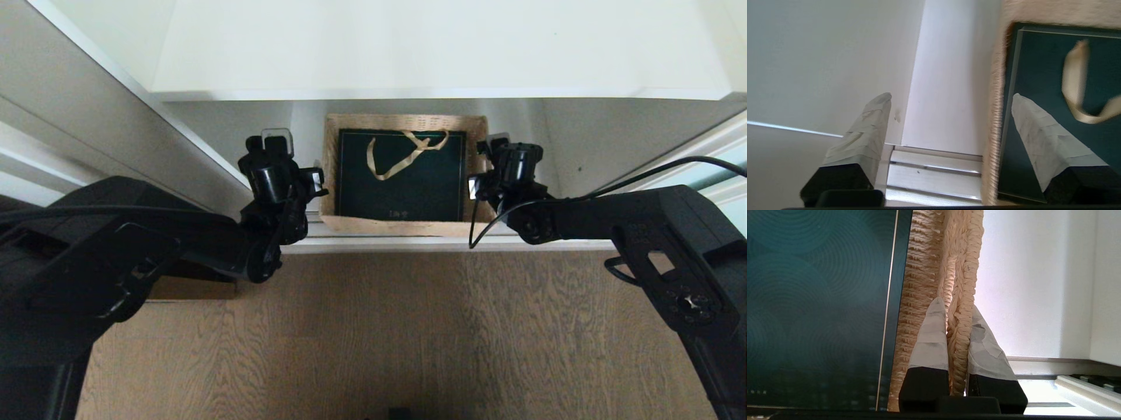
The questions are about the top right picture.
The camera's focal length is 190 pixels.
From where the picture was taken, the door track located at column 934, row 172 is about 31.5 cm away.
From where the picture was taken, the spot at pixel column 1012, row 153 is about 29.3 cm away.
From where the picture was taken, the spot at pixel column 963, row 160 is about 31.7 cm away.
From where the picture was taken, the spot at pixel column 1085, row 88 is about 27.6 cm away.
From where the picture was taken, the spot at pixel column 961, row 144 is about 32.4 cm away.
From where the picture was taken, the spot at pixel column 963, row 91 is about 33.9 cm away.
